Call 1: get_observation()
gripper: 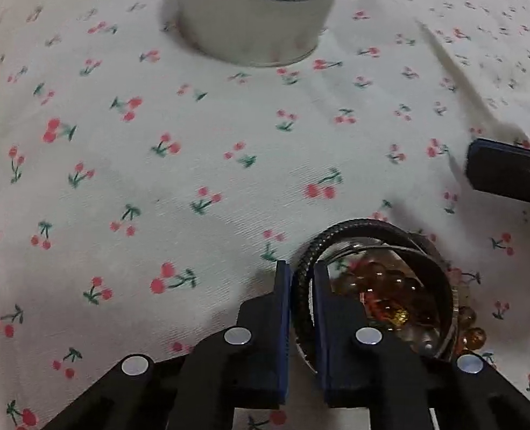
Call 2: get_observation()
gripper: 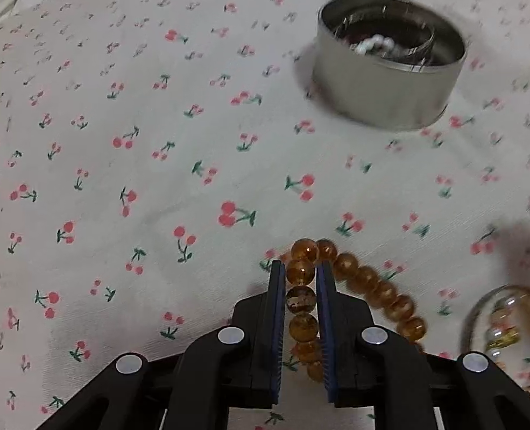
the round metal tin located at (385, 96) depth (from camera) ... 16.7 cm
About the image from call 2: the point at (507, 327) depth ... 12.7 cm
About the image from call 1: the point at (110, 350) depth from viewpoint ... 11.1 cm
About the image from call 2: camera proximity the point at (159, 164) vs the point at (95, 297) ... The point at (95, 297)
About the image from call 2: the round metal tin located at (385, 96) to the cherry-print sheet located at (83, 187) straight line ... 18.1 cm
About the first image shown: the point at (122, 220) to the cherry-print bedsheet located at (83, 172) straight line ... 3.0 cm
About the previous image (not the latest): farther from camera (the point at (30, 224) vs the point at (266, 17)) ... The point at (266, 17)
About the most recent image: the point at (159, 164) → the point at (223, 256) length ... 6.5 cm
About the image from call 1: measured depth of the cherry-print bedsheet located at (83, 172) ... 13.0 cm
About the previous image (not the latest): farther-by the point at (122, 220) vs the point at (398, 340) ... 5.3 cm
